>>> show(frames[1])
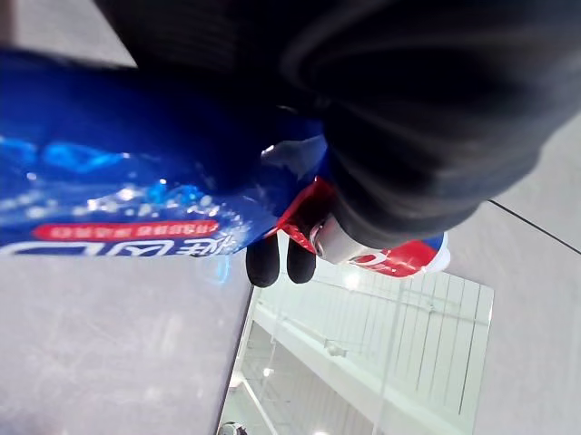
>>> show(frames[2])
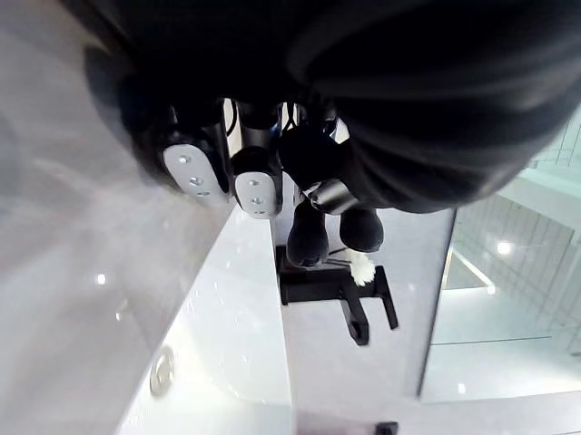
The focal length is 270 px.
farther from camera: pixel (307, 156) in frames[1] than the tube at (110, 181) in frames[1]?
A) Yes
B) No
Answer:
A) Yes
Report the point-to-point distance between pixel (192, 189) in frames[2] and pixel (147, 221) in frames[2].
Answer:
2.2 cm
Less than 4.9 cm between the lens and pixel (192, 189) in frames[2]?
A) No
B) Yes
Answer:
A) No
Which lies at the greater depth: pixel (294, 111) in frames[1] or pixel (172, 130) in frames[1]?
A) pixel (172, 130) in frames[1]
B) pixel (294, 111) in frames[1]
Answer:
B) pixel (294, 111) in frames[1]
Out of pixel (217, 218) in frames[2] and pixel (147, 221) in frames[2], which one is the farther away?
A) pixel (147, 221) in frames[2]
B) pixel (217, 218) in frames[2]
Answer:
B) pixel (217, 218) in frames[2]
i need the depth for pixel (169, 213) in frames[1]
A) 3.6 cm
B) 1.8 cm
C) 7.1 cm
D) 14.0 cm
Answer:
C) 7.1 cm
